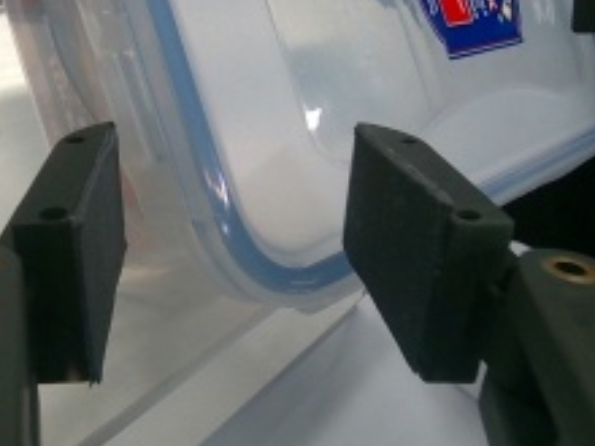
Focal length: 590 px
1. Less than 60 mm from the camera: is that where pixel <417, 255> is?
no
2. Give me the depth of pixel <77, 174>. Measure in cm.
approx. 8.5 cm
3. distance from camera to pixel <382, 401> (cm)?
approx. 43.0 cm
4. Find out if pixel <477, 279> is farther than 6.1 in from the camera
no
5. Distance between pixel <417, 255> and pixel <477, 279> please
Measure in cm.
approx. 0.8 cm
